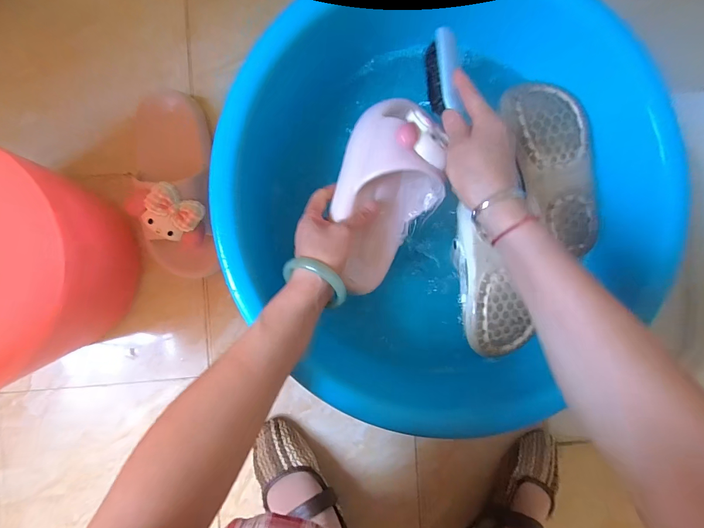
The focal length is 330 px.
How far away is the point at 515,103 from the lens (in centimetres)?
40.2

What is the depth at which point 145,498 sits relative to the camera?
0.665 feet

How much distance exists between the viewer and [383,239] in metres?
0.398

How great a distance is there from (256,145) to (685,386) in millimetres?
392

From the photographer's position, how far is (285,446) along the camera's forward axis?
467 mm

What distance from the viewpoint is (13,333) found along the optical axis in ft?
0.907

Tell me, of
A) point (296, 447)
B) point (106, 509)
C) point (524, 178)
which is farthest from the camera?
point (296, 447)

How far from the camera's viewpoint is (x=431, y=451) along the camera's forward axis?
51.5 cm

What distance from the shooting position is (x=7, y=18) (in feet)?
1.562

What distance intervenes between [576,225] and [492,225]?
0.711 feet

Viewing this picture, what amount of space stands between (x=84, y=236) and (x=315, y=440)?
39.9 cm

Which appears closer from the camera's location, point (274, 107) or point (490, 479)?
point (274, 107)

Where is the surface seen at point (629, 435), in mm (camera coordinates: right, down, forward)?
(179, 111, 216)

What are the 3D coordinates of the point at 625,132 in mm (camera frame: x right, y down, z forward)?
(317, -153, 386)

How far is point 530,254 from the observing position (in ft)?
0.864

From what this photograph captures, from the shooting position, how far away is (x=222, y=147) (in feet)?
1.053

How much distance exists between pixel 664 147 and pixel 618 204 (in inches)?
2.75

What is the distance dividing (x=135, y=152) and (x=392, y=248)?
0.384m

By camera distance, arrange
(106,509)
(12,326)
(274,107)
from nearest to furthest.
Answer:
1. (106,509)
2. (12,326)
3. (274,107)

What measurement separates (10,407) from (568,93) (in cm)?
85.5

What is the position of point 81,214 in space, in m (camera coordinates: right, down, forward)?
(-0.291, -0.053, 0.359)

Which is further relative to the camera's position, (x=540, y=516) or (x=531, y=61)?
(x=540, y=516)
